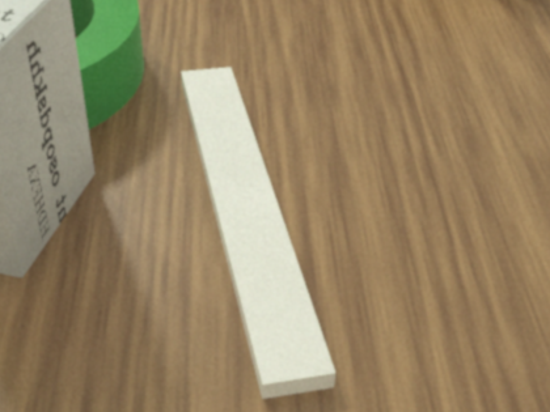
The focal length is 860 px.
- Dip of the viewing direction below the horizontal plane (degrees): 40 deg
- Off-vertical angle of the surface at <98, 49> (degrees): 90 deg
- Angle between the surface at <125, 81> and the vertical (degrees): 0 deg
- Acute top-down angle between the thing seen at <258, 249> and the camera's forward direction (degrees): 14 deg
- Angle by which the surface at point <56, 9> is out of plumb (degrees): 0 deg
